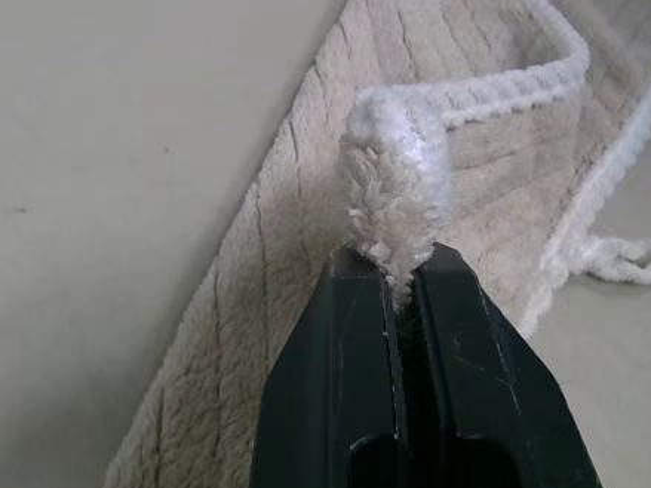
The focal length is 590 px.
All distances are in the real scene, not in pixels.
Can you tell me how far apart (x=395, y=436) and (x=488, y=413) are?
1.0cm

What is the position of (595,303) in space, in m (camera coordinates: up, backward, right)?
(-0.016, -0.158, 0.073)

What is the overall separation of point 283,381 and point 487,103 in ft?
0.283

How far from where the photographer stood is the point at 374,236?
0.262ft

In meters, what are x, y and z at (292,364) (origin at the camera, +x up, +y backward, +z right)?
(-0.013, -0.067, -0.004)

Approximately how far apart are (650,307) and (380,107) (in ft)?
0.392

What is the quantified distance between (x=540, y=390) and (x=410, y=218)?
2.8cm

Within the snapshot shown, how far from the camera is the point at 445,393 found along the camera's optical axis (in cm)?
6.3

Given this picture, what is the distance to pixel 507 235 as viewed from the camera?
0.137 metres

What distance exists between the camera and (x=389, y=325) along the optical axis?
7.0 centimetres

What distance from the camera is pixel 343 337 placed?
0.068 metres

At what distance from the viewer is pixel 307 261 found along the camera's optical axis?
0.123 m

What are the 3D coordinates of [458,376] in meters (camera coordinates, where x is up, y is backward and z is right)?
(-0.014, -0.064, 0.014)

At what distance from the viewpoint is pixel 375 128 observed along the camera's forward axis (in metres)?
0.083

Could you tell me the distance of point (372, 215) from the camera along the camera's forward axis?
81mm

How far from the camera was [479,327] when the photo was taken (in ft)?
0.226

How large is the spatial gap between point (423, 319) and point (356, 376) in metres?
0.012
